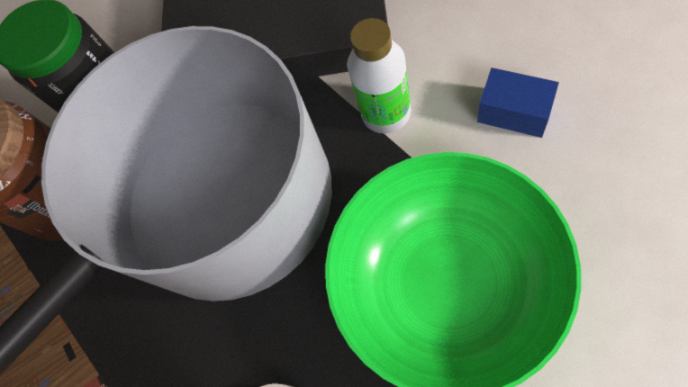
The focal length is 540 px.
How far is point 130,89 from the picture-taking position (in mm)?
466

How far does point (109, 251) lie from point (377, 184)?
0.218 meters

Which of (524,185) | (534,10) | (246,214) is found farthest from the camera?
(534,10)

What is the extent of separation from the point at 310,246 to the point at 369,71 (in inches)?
6.07

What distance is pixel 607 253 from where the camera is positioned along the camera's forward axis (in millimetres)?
424

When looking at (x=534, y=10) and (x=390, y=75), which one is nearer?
(x=390, y=75)

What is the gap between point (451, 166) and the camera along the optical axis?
0.430m

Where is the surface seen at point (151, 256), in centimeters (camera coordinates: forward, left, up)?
(48.8, 17.2, -5.6)

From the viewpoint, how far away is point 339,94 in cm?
52.2

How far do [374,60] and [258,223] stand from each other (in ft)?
0.498

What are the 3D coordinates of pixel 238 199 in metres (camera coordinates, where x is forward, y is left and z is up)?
(0.494, 0.096, -0.005)

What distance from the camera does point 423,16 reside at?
53.8cm

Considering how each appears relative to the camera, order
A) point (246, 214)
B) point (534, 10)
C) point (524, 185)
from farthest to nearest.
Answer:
1. point (534, 10)
2. point (246, 214)
3. point (524, 185)

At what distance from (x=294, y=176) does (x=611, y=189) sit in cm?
26.6

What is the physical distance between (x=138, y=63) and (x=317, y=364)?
287 mm

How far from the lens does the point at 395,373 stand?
0.382 metres

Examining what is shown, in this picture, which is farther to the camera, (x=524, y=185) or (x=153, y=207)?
(x=153, y=207)

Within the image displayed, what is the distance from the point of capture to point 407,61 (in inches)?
20.55

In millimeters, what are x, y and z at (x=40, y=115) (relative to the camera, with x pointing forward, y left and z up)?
(576, 318, 82)

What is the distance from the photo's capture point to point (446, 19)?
532mm

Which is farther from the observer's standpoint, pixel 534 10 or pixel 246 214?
pixel 534 10

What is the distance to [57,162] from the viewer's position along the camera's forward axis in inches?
16.51

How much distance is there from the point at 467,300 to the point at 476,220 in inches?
2.58
